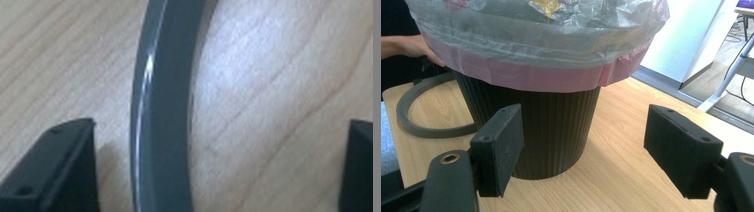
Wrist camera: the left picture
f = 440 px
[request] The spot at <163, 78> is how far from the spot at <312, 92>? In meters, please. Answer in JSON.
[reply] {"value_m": 0.042}
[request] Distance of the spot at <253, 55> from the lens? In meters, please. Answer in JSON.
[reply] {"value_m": 0.119}
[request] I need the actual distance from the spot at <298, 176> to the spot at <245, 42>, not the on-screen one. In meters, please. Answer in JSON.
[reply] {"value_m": 0.038}
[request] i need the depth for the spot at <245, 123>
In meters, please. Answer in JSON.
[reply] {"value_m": 0.114}
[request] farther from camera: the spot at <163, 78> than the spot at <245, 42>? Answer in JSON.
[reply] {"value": false}
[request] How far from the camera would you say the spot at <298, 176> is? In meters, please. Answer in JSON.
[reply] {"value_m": 0.109}
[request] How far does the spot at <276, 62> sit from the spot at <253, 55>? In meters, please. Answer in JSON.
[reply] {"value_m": 0.006}
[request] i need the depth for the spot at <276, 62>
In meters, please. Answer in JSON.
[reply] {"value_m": 0.118}
